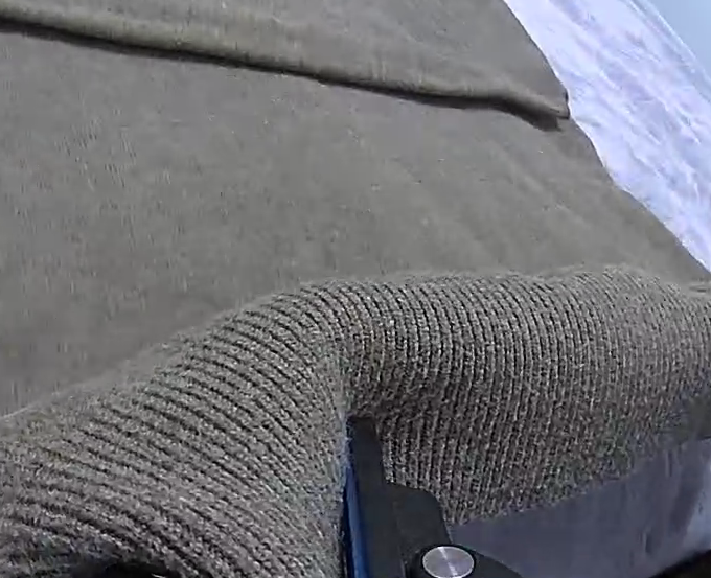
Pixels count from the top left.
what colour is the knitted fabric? it's a grey-brown colour.
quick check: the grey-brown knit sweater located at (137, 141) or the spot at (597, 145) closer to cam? the grey-brown knit sweater located at (137, 141)
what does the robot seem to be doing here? it looks like it's gripping a piece of knitwear by its ribbed edge, maybe to fold or straighten it.
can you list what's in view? there's a knitted garment with a ribbed edge, part of a black and blue gripper with a round metal screw or pin, and a pale whitish surface behind.
